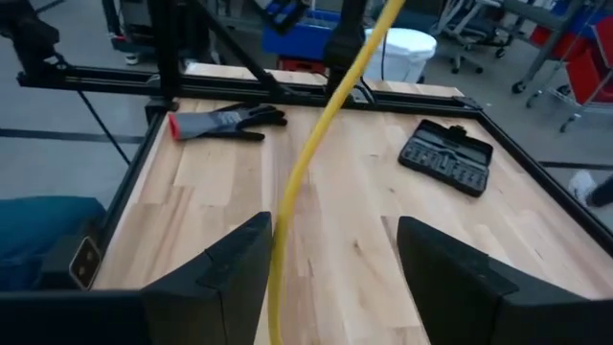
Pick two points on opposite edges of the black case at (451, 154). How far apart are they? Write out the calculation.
Real size ≈ 15.0 cm
Edge pixels: (412, 137), (487, 171)
Size in the image = √((487 − 412)² + (171 − 137)²) = 82 px
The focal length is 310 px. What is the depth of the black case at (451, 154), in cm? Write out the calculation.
Depth = focal length × real size / size in the image = 310 × 15.0 / 82 = 56.7 cm
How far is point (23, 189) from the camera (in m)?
1.339
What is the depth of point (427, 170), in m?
0.560
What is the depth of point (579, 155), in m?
2.276
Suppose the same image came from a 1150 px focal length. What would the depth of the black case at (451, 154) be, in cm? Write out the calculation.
Depth = focal length × real size / size in the image = 1150 × 15.0 / 82 = 210.4 cm
